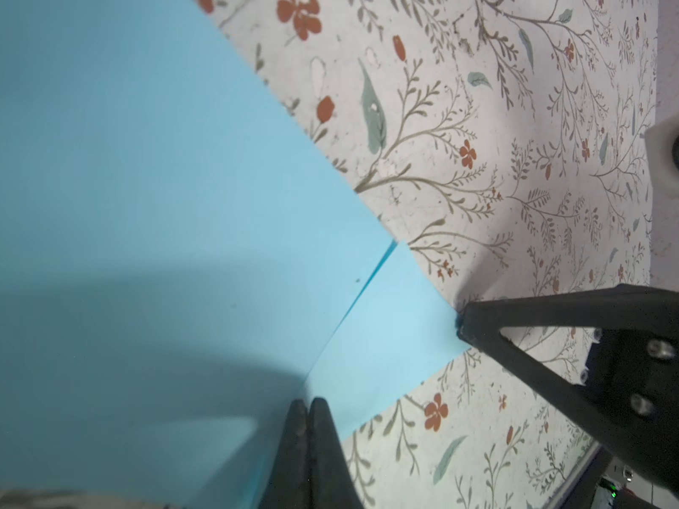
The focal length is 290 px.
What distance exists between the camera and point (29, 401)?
5.5 centimetres

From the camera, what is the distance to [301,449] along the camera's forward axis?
71mm

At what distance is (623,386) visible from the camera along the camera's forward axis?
0.130 m

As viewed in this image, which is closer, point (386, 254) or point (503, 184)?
point (386, 254)

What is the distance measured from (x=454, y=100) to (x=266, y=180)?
112 millimetres

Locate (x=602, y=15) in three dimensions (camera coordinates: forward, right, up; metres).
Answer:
(0.276, 0.227, 0.195)

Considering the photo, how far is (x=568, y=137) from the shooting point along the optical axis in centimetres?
24.1

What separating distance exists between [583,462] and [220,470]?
34.9cm

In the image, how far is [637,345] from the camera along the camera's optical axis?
12.8 cm

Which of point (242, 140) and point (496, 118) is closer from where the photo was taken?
point (242, 140)

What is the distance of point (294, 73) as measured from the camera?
9.2 centimetres

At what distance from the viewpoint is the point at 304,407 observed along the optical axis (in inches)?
3.41

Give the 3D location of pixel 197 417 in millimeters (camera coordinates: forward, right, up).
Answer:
(77, -41, -43)

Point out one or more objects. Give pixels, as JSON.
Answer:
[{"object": "paper plane", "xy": [146, 198]}]

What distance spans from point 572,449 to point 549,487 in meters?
0.050

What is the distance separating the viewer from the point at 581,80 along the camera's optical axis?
9.92 inches

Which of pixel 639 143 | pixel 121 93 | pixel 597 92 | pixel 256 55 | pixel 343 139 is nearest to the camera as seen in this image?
pixel 121 93

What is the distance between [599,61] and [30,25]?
381 mm
